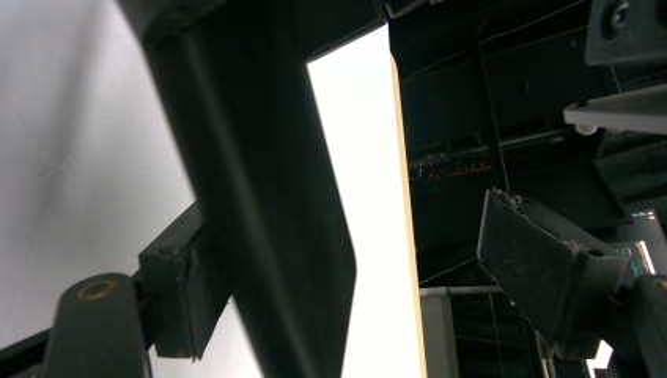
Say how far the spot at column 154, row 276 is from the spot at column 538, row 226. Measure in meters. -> 0.098 meters
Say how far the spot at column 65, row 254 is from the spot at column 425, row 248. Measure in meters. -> 1.927 meters
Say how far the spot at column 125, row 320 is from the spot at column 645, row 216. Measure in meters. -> 1.858 meters
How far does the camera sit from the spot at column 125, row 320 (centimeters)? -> 6.4 centimeters
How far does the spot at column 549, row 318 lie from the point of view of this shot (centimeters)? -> 8.8 centimeters
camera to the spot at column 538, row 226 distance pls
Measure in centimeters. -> 9.2 centimeters
